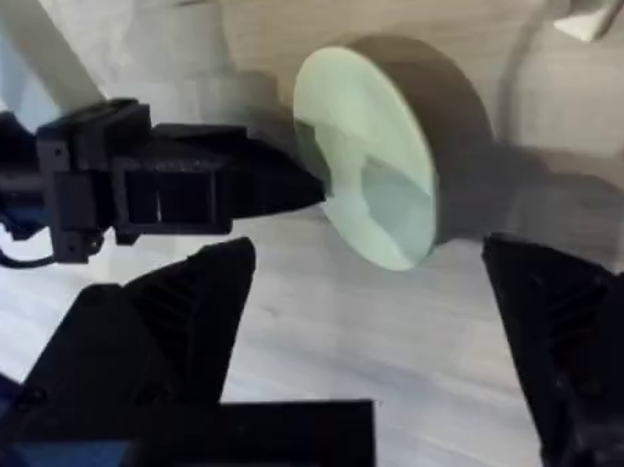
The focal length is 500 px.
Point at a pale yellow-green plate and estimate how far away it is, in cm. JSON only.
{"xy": [364, 147], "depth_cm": 24.6}
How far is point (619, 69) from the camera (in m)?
0.198
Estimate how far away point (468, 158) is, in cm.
24.4
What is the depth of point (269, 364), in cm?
39.0
